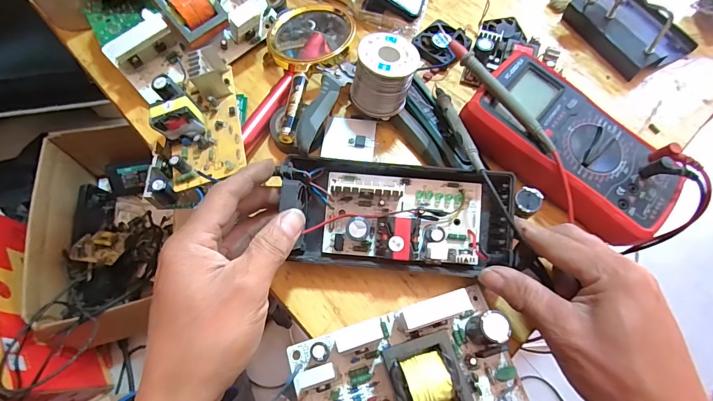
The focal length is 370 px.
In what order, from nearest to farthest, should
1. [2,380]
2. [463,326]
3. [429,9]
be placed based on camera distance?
[463,326] < [429,9] < [2,380]

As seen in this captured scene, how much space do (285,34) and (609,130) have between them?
1.059 ft

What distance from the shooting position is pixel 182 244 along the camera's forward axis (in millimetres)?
219

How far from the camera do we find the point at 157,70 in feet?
1.221

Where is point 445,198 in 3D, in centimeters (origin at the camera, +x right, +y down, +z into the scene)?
(7.3, -0.2, 30.6)

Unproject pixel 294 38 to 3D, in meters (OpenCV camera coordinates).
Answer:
(-0.066, -0.172, 0.394)

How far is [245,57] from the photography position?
401 mm

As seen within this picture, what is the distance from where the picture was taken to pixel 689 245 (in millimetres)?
888

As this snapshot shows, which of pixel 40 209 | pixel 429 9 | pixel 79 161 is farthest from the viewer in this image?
pixel 79 161

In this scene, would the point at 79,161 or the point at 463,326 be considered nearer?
the point at 463,326

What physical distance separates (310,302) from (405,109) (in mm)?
198

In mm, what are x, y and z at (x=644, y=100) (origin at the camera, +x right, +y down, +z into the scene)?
(299, -104, 386)

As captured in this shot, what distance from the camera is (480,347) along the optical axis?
27.8 cm

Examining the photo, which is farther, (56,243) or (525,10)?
(56,243)

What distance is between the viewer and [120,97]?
381mm

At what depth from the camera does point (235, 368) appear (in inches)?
8.04

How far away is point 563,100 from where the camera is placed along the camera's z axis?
0.323 m

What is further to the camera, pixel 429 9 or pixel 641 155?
pixel 429 9

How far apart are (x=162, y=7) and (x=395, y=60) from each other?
22.3cm

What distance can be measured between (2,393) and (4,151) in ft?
2.186

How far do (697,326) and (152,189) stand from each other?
3.650 feet

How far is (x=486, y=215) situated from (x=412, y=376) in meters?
0.142

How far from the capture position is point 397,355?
0.820 ft
